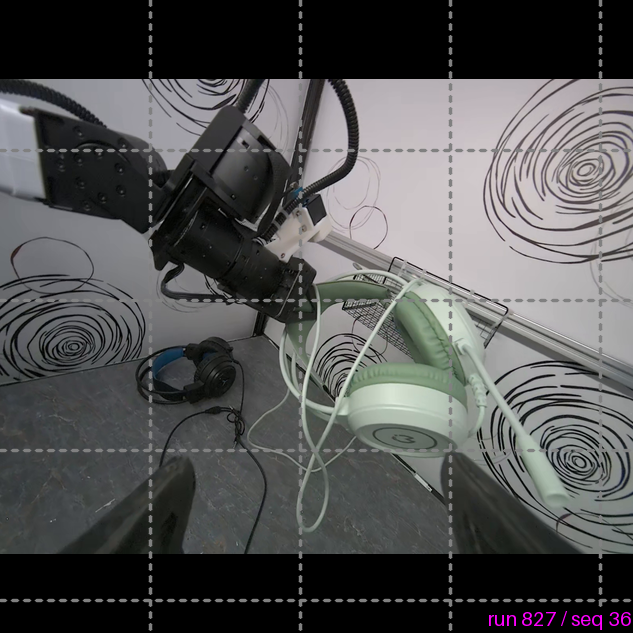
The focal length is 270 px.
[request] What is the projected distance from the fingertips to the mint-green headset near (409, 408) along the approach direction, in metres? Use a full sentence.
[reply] The approach depth from the fingertips to the mint-green headset near (409, 408) is about 0.082 metres.
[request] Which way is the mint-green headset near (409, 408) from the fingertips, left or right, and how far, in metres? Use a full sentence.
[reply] The lateral shift required before the jaws line up with the mint-green headset near (409, 408) is 0.070 metres right.
